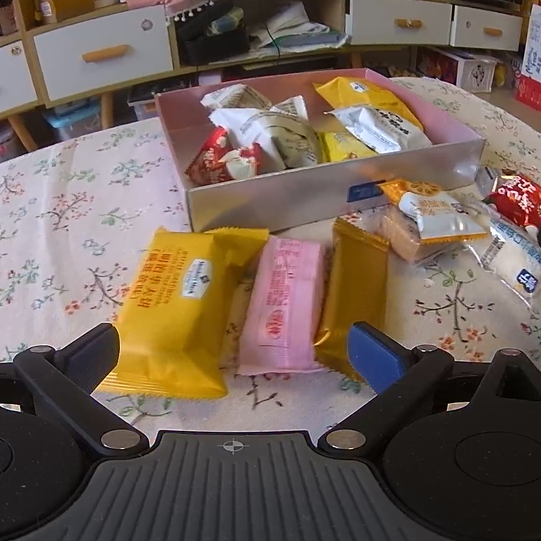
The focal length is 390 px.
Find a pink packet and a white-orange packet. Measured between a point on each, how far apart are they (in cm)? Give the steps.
Pink packet: pixel (283, 307), depth ≈ 18.4 cm
White-orange packet: pixel (435, 214), depth ≈ 20.9 cm
Offset across the image ≈ 10.7 cm
Depth offset = 20.9 − 18.4 = 2.5 cm
Distance = √(offset across the image² + depth offset²) = √(10.7² + 2.5²) = 11.0 cm
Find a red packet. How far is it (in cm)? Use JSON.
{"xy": [522, 198], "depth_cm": 22.7}
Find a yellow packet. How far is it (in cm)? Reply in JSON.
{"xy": [177, 307], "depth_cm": 17.3}
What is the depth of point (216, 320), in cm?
18.0
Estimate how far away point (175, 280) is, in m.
0.186
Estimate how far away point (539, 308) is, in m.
0.185
